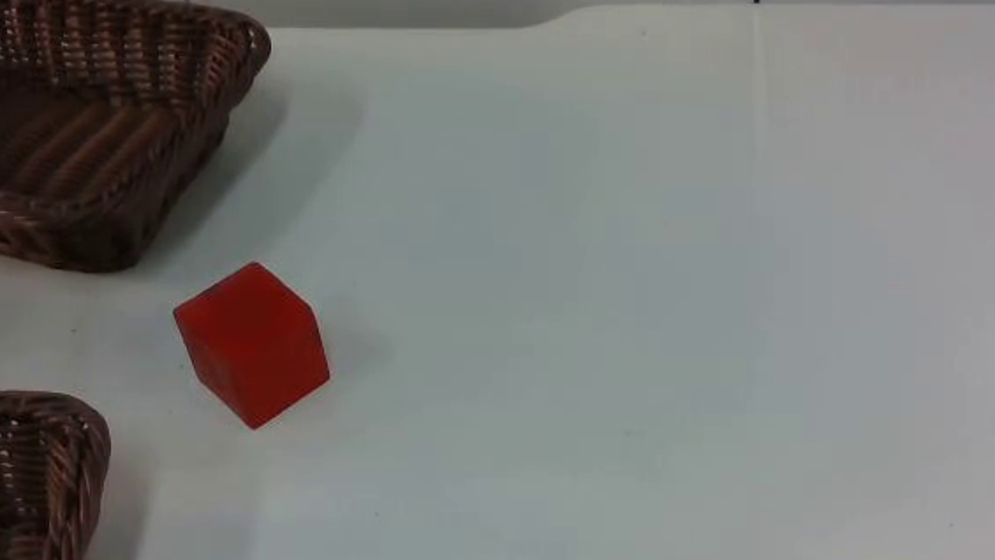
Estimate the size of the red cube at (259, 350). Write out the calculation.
True span ~ 6.6 cm
Edges: (216, 285), (294, 402)
Span in the image = sqrt((294 - 216)**2 + (402 - 285)**2) = 141 px
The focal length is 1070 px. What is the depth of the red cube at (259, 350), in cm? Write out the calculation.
Distance = focal length * true span / span in the image = 1070 * 6.6 / 141 = 50.1 cm
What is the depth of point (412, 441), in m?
0.498
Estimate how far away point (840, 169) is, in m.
0.598
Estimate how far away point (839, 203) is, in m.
0.581
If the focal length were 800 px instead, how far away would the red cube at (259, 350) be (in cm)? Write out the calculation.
Distance = focal length * true span / span in the image = 800 * 6.6 / 141 = 37.4 cm
